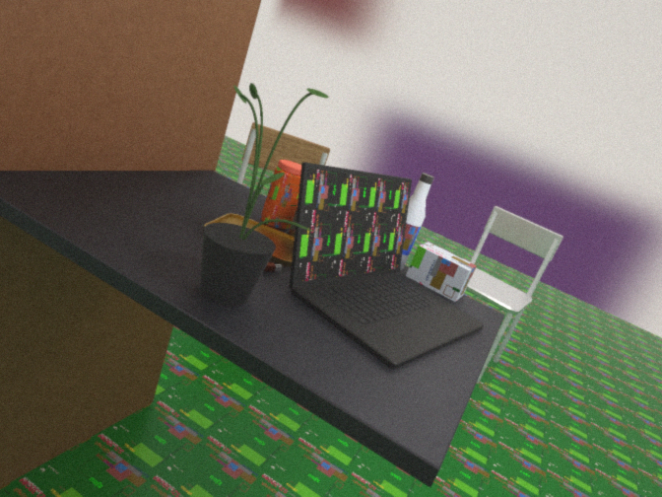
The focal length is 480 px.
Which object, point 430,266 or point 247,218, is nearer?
point 247,218

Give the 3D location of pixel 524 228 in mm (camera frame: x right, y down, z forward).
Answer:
(1112, -117, 2677)

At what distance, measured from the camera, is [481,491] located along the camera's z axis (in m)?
1.757

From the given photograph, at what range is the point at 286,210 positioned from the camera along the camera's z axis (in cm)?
109.7

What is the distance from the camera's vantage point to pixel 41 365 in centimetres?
119.3

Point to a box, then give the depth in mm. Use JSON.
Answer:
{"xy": [440, 271], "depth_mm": 1066}

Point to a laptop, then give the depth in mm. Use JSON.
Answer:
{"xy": [366, 266], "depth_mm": 982}

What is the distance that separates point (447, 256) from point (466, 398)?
0.441 meters

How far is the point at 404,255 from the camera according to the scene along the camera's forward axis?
1122 millimetres

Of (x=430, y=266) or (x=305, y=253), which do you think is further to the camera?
(x=430, y=266)

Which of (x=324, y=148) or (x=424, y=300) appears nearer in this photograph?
(x=424, y=300)

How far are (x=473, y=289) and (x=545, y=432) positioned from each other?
30.53 inches

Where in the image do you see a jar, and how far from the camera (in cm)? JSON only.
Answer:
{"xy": [283, 195], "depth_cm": 108.2}

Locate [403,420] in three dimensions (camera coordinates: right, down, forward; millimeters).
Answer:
(91, 216, 597)

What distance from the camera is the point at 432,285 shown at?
1079 millimetres

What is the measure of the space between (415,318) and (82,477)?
3.483ft

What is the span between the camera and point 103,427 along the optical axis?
150.8cm

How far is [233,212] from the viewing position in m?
1.123

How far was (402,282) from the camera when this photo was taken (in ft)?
3.359

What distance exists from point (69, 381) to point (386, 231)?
36.15 inches
